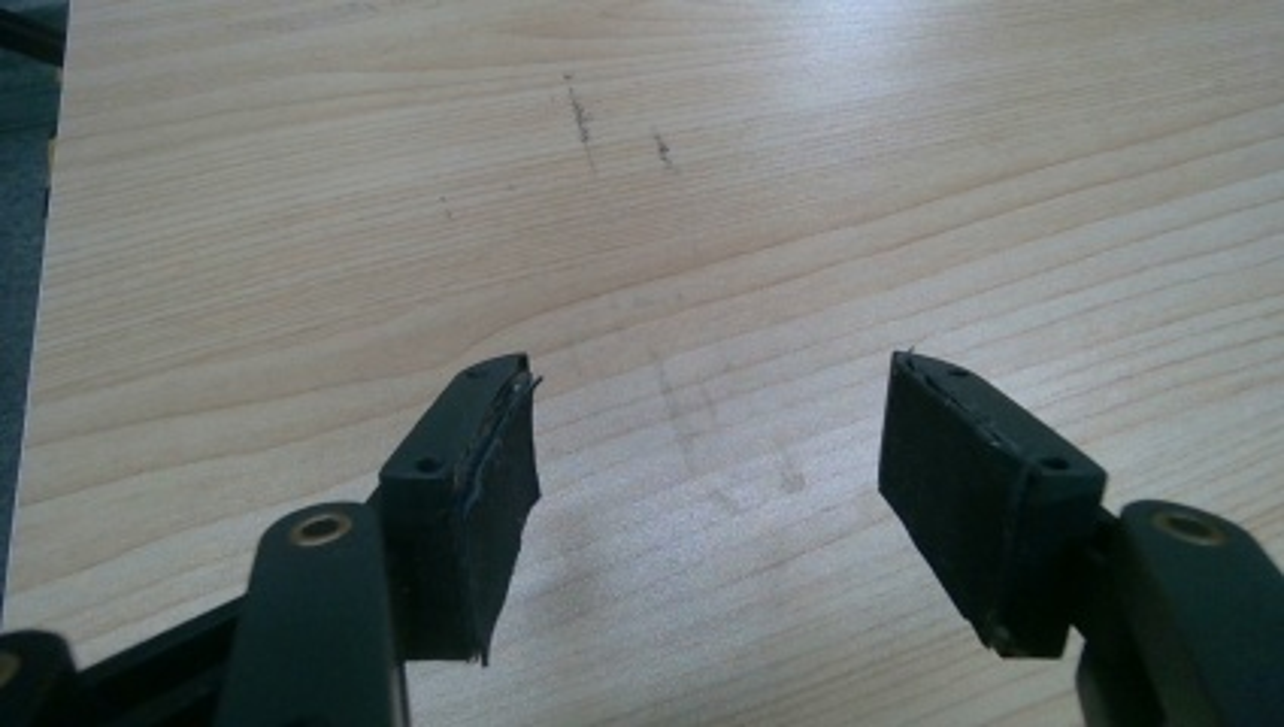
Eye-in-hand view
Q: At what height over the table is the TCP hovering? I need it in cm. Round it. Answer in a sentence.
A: The tips are 4 cm up.
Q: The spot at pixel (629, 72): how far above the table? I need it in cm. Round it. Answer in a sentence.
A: Its height is 0 cm.
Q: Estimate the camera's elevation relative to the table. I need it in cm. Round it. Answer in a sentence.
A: It's 15 cm up.
